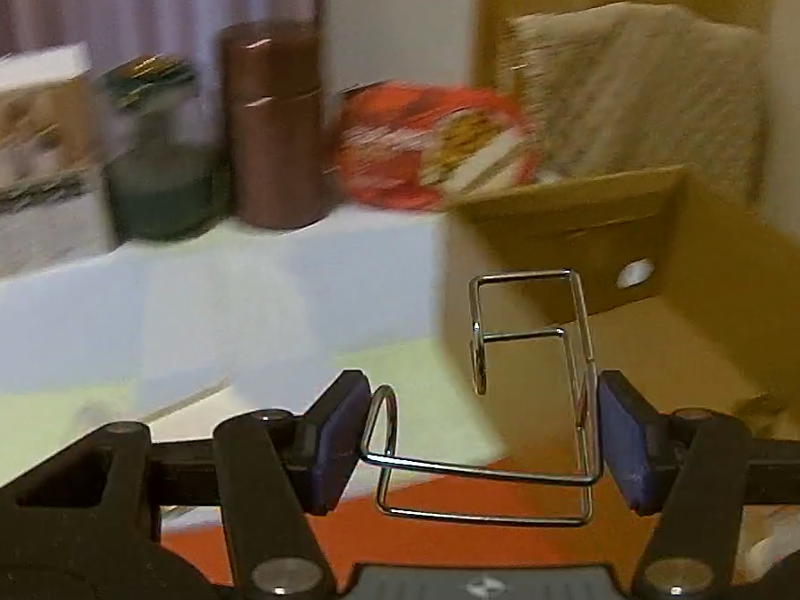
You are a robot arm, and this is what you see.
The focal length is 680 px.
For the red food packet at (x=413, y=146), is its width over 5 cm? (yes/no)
Yes
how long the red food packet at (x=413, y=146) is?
~20.0 cm
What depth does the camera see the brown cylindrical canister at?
~57.5 cm
